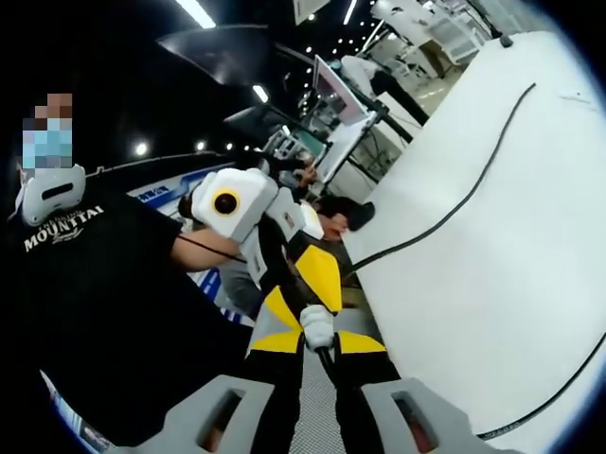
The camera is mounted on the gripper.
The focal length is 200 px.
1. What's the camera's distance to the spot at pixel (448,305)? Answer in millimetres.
Approximately 195 mm.
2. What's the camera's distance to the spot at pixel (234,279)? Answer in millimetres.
Approximately 721 mm.
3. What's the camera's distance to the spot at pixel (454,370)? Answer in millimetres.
Approximately 133 mm.
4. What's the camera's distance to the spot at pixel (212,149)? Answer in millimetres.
Approximately 2994 mm.
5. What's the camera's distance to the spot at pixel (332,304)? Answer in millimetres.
Approximately 126 mm.
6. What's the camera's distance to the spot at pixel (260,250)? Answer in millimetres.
Approximately 183 mm.
